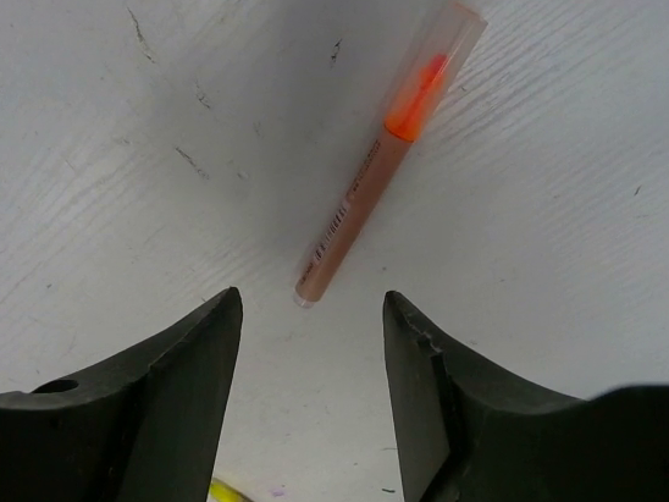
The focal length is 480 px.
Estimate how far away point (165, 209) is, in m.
0.181
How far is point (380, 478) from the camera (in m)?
0.283
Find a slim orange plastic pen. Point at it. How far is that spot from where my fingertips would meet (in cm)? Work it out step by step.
Where the fingertips would meet: pixel (310, 303), depth ≈ 14.9 cm
Slim orange plastic pen: pixel (355, 213), depth ≈ 17.1 cm
Forward = object depth - fingertip depth = 17.1 - 14.9 = 2.2 cm
Right of the fingertips ≈ 1.5 cm
Down from the fingertips ≈ -3.0 cm
Distance = √(forward² + right² + down²) = √(2.2² + 1.5² + (-3.0)²) = 4.0 cm
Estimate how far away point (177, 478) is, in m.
0.089
